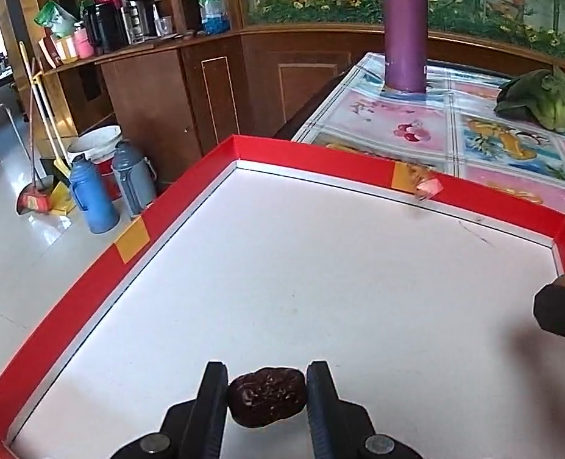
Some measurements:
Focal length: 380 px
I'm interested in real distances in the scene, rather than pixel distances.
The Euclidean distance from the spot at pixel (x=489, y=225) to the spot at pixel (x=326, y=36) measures 120.8 cm.
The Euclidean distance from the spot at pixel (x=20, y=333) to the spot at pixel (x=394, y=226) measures 145.0 cm.
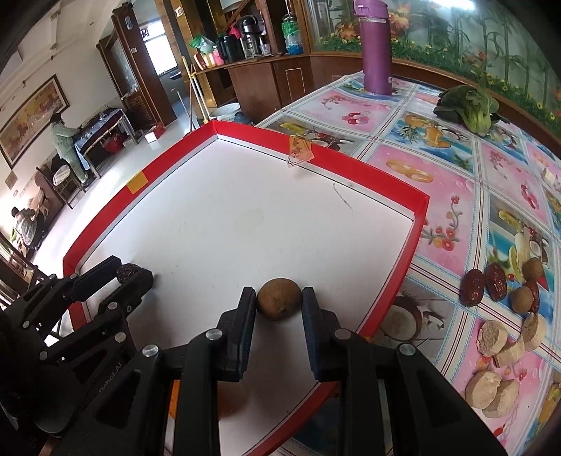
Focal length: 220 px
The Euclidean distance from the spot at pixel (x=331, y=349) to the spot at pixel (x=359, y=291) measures 6.3 cm.
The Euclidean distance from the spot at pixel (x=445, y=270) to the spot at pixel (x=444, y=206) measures 6.8 cm.
